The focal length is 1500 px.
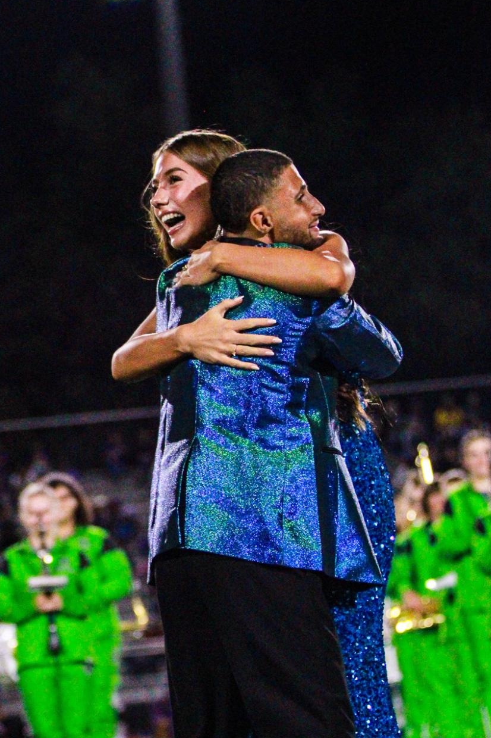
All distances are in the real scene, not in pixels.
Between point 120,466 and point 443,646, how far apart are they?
12.8 metres

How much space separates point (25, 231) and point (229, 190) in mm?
32048

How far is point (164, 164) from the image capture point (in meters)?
3.74

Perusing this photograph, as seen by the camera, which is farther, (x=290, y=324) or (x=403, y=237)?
(x=403, y=237)

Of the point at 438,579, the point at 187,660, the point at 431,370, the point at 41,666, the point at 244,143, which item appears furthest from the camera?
the point at 431,370

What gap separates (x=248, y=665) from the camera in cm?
321

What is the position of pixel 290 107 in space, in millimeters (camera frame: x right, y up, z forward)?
(1060, 6182, 35741)

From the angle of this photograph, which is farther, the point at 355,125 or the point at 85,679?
the point at 355,125

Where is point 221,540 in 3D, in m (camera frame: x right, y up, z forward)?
(-0.05, -0.37, 3.23)

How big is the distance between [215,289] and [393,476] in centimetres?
1916

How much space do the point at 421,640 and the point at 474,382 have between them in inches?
395

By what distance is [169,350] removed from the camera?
11.2ft

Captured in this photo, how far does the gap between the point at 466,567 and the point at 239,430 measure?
820 cm

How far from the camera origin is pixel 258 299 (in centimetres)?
340

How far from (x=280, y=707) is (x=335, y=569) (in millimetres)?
321

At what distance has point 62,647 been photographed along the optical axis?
9.42m

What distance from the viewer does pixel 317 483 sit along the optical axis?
3269 mm

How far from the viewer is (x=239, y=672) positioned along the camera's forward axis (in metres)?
3.22

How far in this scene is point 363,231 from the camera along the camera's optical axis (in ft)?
112

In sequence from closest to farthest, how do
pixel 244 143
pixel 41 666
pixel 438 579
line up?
pixel 244 143 → pixel 41 666 → pixel 438 579

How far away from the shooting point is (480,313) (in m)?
32.6

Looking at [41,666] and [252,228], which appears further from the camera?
[41,666]

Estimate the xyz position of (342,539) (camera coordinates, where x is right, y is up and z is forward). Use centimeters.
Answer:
(21, -37, 329)
